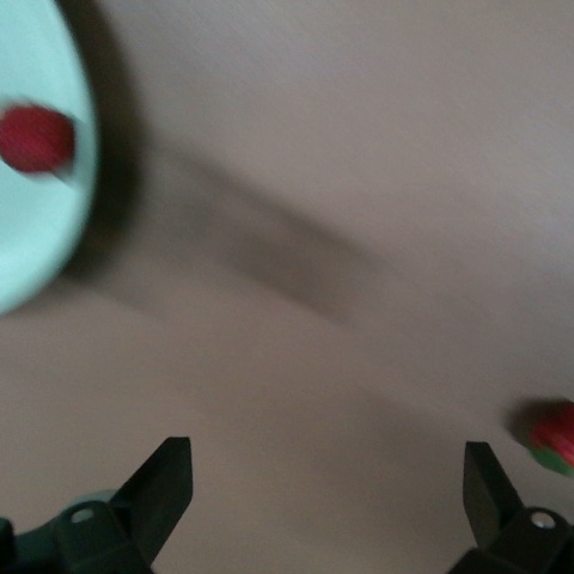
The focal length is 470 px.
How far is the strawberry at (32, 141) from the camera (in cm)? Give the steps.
Actual size ≈ 2.8 cm
Endpoints: (32, 104), (32, 172)
Size in the image = 172 - 104 = 68 px
Depth = focal length * actual size / size in the image = 470 * 2.8 / 68 = 19.4 cm
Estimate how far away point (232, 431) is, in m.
0.270
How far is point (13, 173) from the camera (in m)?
0.214
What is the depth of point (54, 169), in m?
0.193
